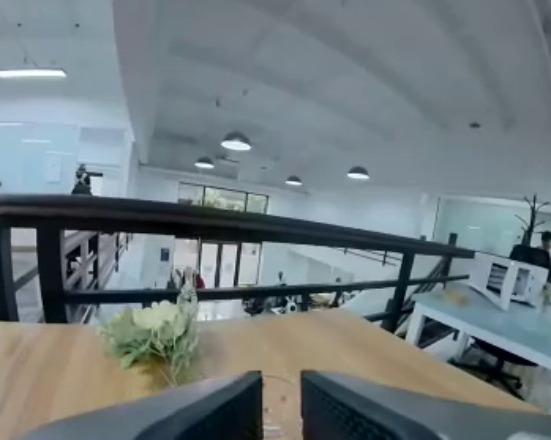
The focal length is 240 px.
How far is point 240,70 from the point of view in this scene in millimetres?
4076

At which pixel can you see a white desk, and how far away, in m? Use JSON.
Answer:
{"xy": [504, 325], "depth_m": 0.693}

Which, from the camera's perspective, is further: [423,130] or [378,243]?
[423,130]

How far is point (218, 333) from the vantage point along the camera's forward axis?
473 mm

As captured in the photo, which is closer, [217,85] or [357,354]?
[357,354]

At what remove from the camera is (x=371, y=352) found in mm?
462

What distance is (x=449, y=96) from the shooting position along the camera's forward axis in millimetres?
3605

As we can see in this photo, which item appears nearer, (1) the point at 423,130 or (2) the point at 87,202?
(2) the point at 87,202

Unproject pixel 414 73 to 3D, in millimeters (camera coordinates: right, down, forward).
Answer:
(2207, -2482, 3351)

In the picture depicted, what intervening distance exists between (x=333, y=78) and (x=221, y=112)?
285.9 cm

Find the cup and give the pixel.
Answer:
(278, 417)

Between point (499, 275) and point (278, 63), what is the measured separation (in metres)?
4.271

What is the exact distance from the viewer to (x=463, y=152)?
446.4 centimetres

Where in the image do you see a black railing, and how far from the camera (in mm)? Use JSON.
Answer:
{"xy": [198, 224], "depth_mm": 602}

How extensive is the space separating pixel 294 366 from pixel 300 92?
16.843 ft

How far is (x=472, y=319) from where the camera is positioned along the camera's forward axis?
772 mm

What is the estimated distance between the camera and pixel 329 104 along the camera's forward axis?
4935 mm

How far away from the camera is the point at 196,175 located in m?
6.762

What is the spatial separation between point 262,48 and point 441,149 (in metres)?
4.385

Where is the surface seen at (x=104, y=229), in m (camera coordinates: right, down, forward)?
(-0.406, 0.011, 0.507)
